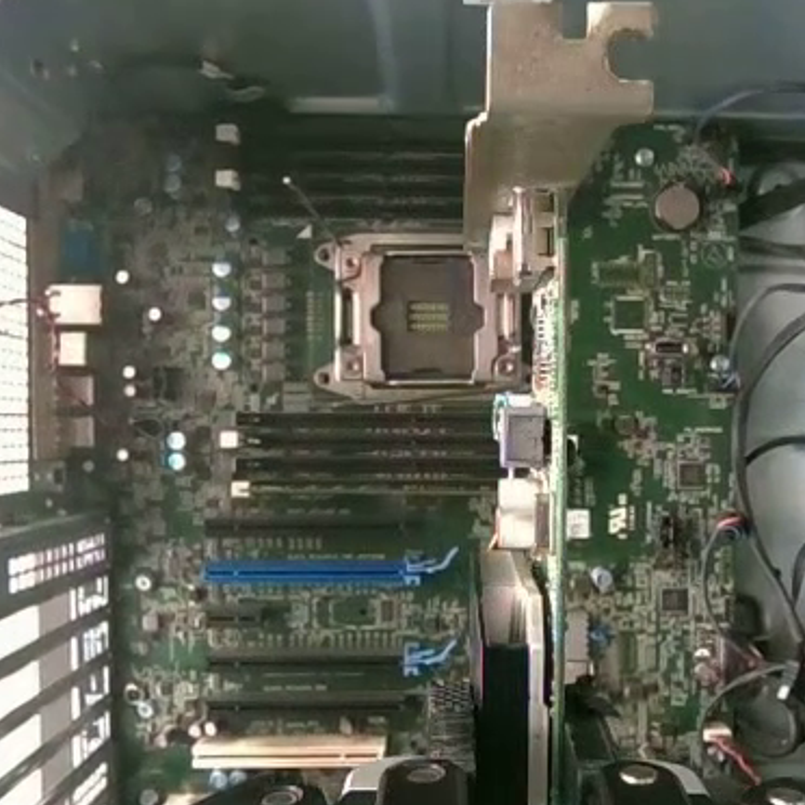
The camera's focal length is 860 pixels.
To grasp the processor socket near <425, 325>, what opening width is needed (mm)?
82 mm
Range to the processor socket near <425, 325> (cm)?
38.7 cm
